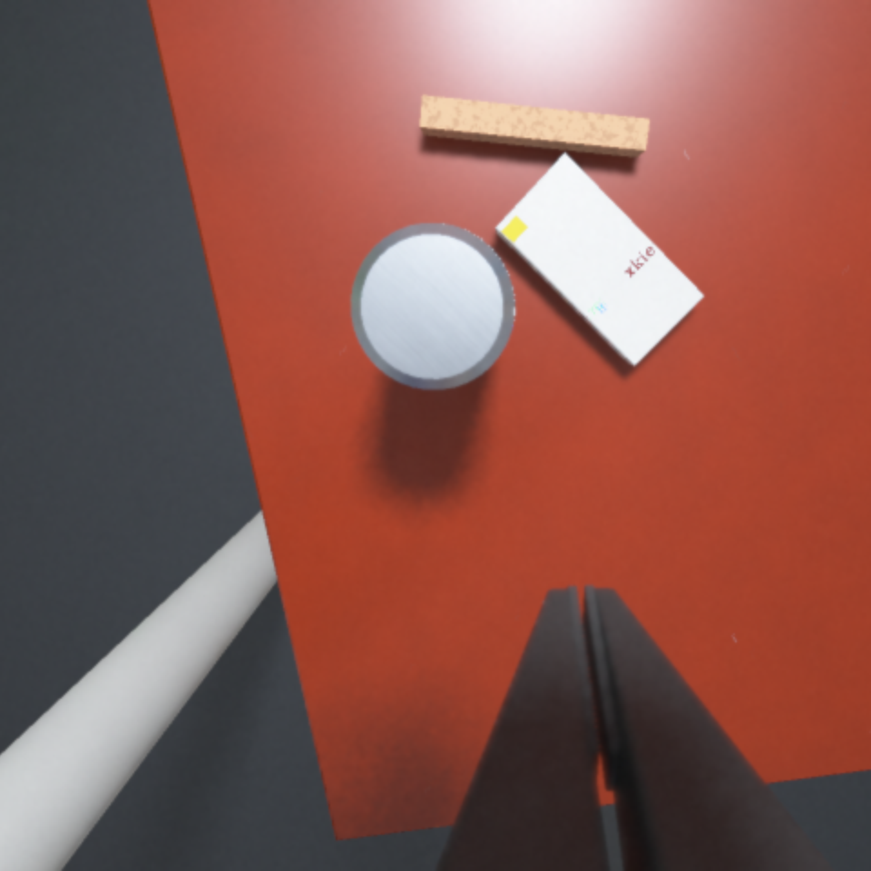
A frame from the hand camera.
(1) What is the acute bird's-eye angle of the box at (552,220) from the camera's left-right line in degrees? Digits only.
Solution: 43
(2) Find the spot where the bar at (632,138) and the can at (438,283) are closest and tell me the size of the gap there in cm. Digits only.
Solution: 5
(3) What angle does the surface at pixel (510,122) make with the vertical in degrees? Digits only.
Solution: 90
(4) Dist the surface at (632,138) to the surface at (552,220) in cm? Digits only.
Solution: 5
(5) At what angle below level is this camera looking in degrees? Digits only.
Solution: 78
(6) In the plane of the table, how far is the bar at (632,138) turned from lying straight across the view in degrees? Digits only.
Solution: 5
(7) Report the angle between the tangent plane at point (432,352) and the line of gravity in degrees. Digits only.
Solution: 90
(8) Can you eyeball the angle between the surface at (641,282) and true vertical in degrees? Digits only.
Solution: 90
